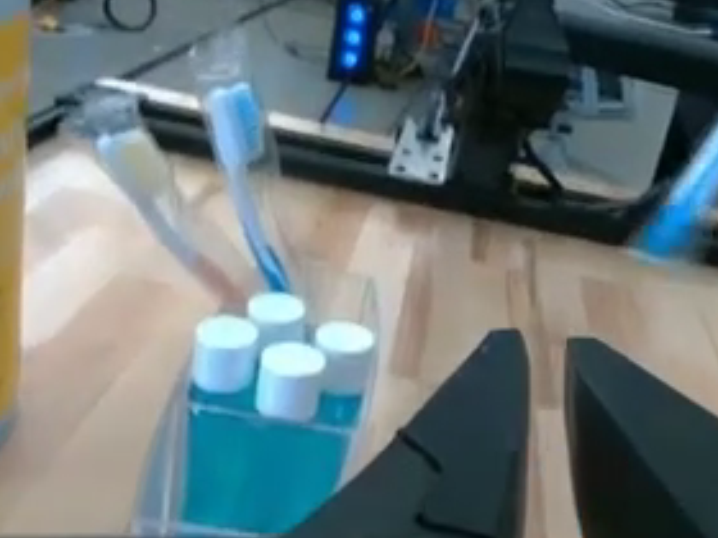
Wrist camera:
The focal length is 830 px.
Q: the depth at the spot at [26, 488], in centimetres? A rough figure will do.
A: Approx. 37 centimetres.
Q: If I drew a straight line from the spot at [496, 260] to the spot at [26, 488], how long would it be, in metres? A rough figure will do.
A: Approx. 0.39 metres.
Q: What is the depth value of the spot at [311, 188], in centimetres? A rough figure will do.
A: Approx. 73 centimetres.
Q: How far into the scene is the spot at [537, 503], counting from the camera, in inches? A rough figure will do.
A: Approx. 16 inches.
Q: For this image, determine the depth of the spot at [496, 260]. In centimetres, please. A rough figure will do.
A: Approx. 66 centimetres.
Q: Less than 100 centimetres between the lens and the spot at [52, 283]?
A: Yes.
